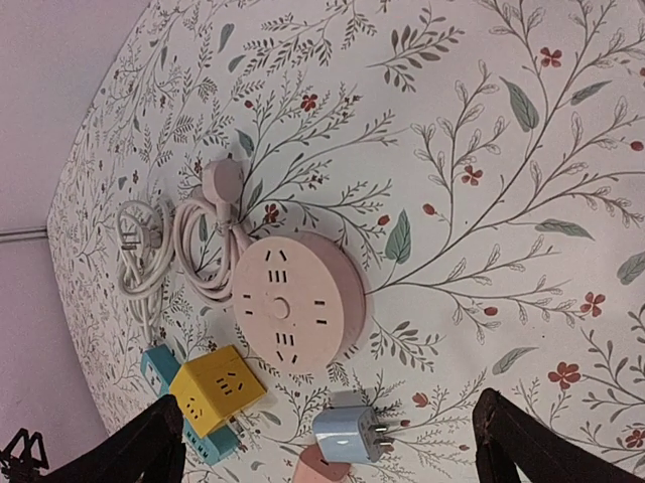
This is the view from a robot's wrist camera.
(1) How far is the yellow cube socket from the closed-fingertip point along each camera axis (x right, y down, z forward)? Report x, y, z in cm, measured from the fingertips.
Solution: -9.2, 7.4, 17.2
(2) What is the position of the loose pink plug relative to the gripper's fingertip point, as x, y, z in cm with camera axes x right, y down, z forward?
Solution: -8.3, -9.7, 15.9
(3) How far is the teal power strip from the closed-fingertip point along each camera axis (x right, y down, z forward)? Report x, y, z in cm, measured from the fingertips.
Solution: -20.1, 9.7, 26.6
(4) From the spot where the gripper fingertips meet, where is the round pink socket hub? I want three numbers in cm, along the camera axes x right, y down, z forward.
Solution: -2.2, -0.4, 13.4
